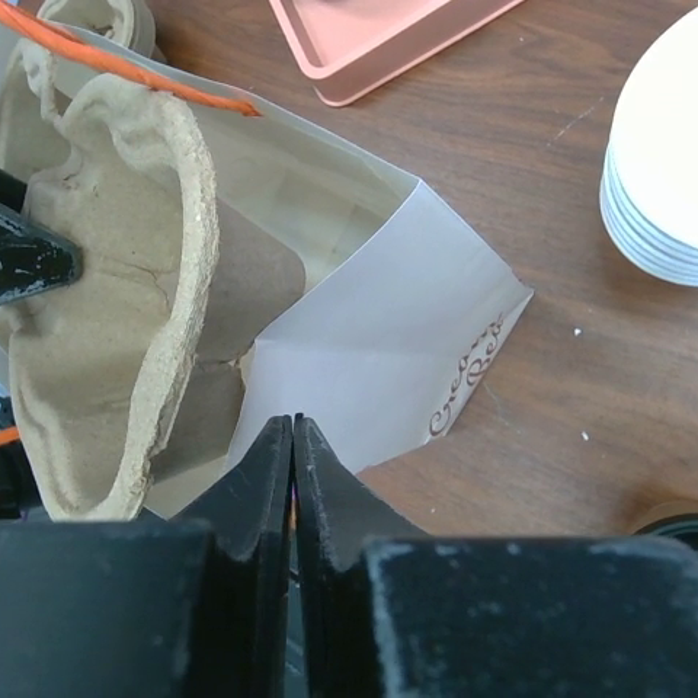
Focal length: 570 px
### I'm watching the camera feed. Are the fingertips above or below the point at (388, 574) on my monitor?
The fingertips appear above the point at (388, 574) in the image.

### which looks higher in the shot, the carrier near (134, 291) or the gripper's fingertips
The carrier near (134, 291) is higher in the shot.

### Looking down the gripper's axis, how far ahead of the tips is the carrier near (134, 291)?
Looks like 0.049 meters.

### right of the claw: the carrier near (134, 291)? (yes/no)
no

